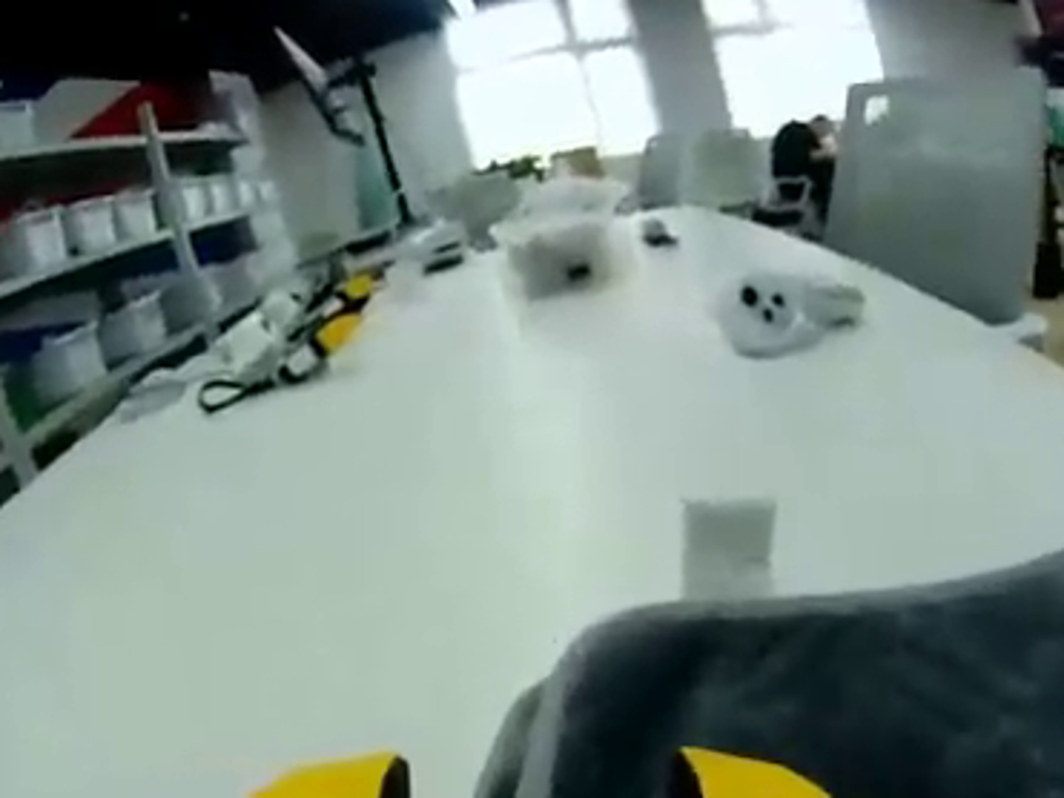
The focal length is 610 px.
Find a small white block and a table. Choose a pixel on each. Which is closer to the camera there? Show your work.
Small white block: pixel (724, 543), depth ~ 17.6 cm
Table: pixel (184, 609), depth ~ 29.2 cm
Comparison: 17.6 < 29.2
Closer: small white block
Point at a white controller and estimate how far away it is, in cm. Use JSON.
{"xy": [787, 311], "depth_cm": 39.5}
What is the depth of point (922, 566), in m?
0.197
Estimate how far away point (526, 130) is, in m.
4.718
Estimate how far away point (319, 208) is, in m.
4.771
